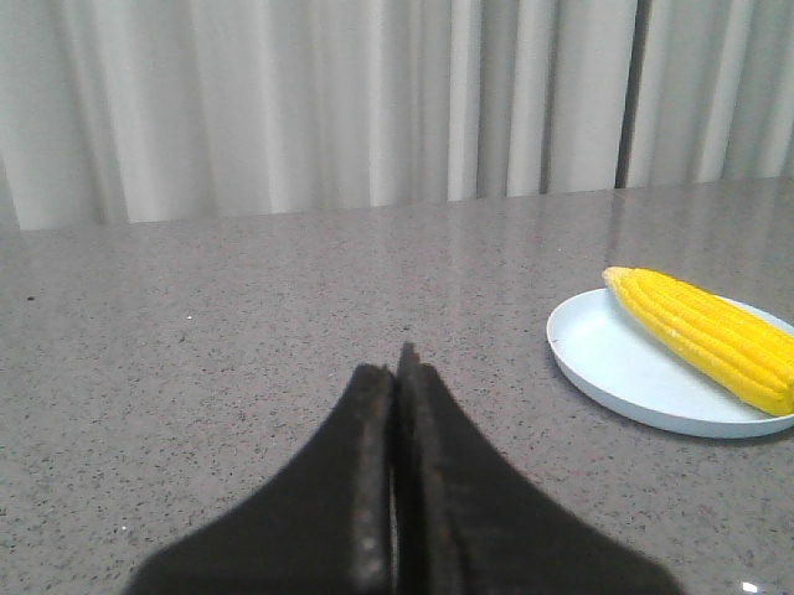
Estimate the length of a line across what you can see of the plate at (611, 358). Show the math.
Real span ≈ 15.4 cm
Edge pixels: (552, 312), (737, 437)
Span in pixels = √((737 − 552)² + (437 − 312)²) = 223 px
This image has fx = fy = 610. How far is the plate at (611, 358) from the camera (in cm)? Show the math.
Distance = focal length × real span / span in pixels = 610 × 15.4 / 223 = 42.1 cm
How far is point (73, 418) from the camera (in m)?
0.402
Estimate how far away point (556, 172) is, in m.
0.869
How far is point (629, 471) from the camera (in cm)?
34.5
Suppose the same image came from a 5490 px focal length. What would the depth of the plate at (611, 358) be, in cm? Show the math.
Distance = focal length × real span / span in pixels = 5490 × 15.4 / 223 = 379.1 cm
